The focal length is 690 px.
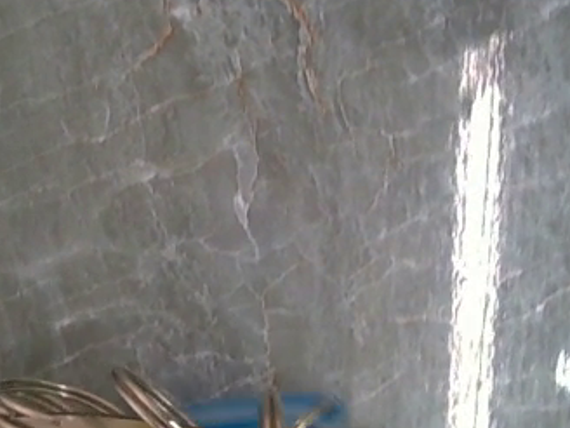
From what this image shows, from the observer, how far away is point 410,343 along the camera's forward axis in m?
0.150

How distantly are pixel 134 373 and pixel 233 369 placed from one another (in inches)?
0.83

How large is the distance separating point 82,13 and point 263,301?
2.85 inches

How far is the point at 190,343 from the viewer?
5.70 inches

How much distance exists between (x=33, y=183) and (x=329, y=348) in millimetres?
72

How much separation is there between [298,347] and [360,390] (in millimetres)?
17

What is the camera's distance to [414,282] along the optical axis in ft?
0.497

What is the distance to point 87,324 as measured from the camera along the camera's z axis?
14.3 centimetres

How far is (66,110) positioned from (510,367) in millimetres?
112

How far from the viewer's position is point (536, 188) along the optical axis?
156mm

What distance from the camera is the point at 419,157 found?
153mm

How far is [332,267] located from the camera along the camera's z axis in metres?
0.149

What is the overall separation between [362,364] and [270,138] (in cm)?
5.3

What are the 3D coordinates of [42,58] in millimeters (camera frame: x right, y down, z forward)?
(-51, -33, 145)

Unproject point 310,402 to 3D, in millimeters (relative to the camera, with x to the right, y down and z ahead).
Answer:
(5, 41, 147)

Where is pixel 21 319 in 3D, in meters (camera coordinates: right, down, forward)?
(-0.055, 0.022, 0.141)

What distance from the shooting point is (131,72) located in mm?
147

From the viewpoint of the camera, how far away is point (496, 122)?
15.6 cm
